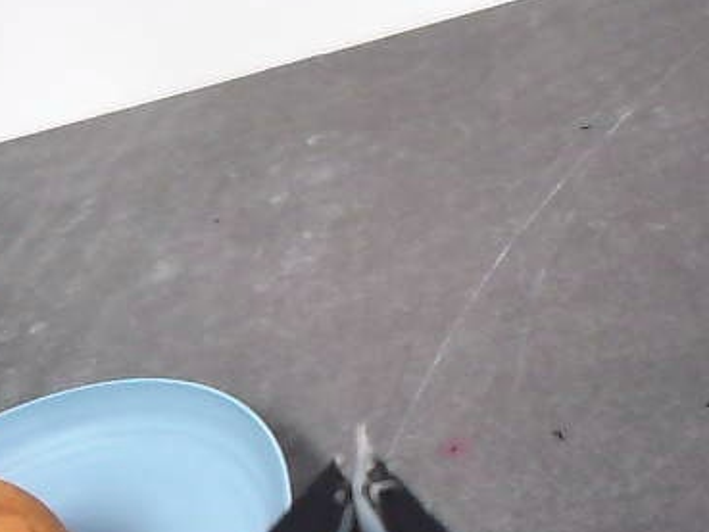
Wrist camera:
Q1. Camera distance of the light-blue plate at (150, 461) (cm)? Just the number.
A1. 33.9

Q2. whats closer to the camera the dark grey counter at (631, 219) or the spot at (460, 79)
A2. dark grey counter at (631, 219)

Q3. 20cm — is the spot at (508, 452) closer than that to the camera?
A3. nope

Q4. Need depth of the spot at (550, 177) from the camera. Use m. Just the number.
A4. 0.457

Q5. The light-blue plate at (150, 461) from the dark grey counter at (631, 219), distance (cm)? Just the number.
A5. 23.7

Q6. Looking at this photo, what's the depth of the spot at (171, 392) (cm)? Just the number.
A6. 34.5

